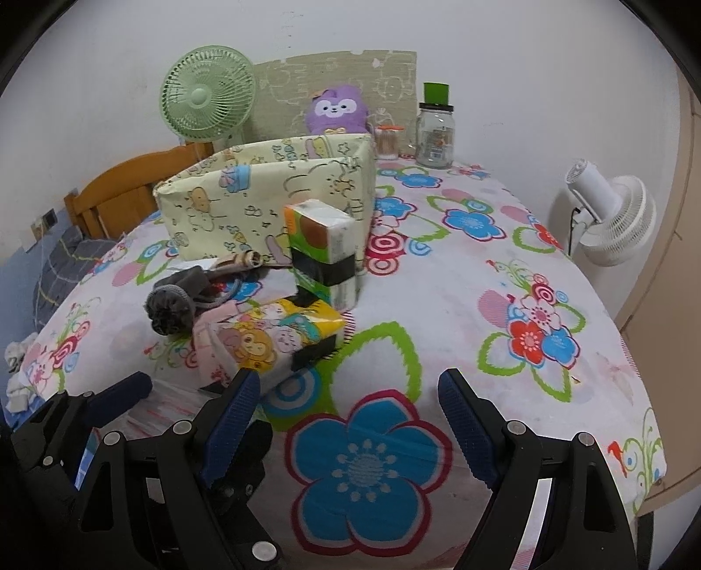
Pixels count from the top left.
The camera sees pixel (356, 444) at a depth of 0.126 meters.
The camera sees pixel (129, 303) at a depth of 0.226 meters.
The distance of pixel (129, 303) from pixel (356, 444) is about 0.274 meters.
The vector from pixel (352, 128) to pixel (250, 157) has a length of 0.278 meters.
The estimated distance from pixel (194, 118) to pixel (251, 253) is 0.419 meters.
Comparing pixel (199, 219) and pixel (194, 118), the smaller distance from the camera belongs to pixel (199, 219).
